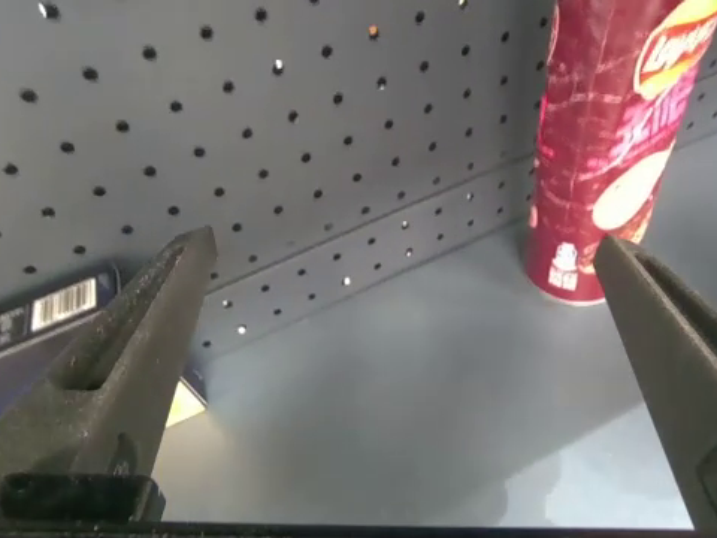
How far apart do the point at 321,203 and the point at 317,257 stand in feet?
0.128

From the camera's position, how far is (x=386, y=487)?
0.251 m

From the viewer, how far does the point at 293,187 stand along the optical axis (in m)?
0.273

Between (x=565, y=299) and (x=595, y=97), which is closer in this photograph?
(x=595, y=97)

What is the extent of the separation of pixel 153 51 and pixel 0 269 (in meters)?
0.129

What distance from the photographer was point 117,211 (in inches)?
9.51

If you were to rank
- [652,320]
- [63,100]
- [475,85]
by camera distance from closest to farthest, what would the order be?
[652,320] < [63,100] < [475,85]

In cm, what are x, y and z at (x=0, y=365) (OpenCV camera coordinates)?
(-16.4, 4.4, 22.5)

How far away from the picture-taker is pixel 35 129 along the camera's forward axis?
0.670 feet

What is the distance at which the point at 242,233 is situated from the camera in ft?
0.916

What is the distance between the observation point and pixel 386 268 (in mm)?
342

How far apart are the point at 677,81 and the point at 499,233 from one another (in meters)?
0.167

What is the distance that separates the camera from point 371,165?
0.284m

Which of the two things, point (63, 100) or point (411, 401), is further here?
point (411, 401)

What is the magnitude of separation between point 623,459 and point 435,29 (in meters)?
0.236

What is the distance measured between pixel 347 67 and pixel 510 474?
219 mm

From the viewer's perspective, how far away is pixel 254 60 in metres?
0.222

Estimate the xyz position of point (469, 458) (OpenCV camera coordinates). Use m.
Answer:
(0.059, 0.099, 0.255)

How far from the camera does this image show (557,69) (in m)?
0.215

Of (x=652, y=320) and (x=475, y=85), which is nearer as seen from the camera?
(x=652, y=320)

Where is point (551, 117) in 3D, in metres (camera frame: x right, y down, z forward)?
(0.093, -0.073, 0.233)

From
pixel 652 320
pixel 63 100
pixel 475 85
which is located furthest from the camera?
pixel 475 85

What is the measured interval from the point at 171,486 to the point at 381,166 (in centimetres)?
21.7
